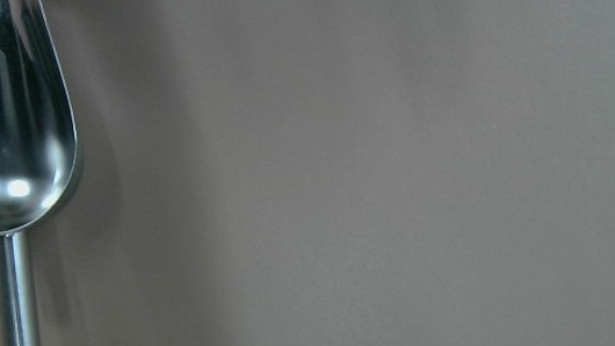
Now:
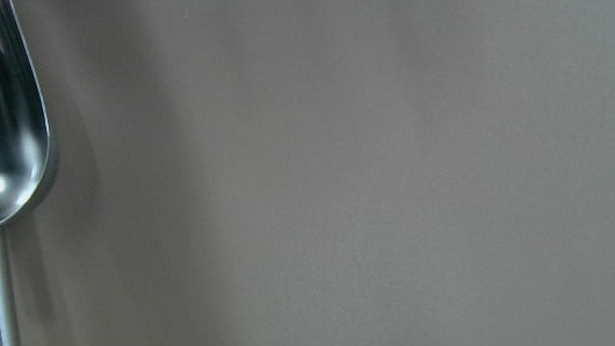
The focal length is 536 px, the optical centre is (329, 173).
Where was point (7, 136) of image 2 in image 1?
[33, 141]
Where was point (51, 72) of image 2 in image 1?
[77, 81]
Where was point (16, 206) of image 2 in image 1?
[41, 209]
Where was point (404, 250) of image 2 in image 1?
[413, 259]
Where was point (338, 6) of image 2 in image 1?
[354, 23]
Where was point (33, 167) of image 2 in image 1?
[56, 172]
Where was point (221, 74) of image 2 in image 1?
[240, 86]
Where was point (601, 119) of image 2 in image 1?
[605, 135]
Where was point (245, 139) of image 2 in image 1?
[262, 149]
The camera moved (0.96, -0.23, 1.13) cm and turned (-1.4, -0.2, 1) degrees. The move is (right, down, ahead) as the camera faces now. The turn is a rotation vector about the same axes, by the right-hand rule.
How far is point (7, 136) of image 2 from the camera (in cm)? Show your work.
Same point in image 1: (33, 141)
Lens distortion: small
Corrected for the turn = (33, 141) rotated by (1.4, 0.2, -1) degrees = (34, 133)
Parallax in x = 34 − 7 = 27 px
Pixels from centre = 34 − 329 = -295 px
Depth = (focal length × move right − pixels from centre × move ahead) / parallax = (536 × 0.96 − (-295) × 1.13) / 27 = (514.56 − (-333.35)) / 27 = 847.91 / 27 = 31.4 cm
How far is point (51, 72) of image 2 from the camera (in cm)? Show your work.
Same point in image 1: (77, 81)
Lens distortion: small
Corrected for the turn = (77, 81) rotated by (1.4, 0.2, -1) degrees = (76, 72)
Parallax in x = 76 − 51 = 25 px
Pixels from centre = 76 − 329 = -253 px
Depth = (focal length × move right − pixels from centre × move ahead) / parallax = (536 × 0.96 − (-253) × 1.13) / 25 = (514.56 − (-285.89)) / 25 = 800.45 / 25 = 32.0 cm
